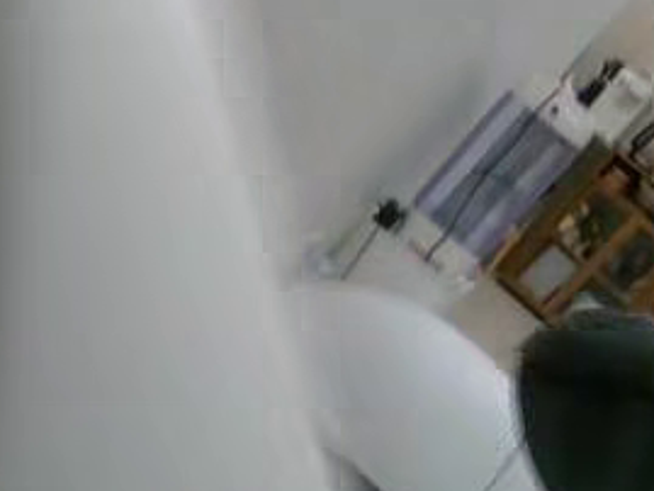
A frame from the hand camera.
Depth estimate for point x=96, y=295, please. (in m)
0.086 meters
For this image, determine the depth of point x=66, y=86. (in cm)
8.7 centimeters
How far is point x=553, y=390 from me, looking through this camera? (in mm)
91 millimeters
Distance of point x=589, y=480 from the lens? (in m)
0.089 meters
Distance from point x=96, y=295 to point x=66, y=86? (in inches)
0.8 inches
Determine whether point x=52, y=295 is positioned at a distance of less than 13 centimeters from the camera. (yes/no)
Yes
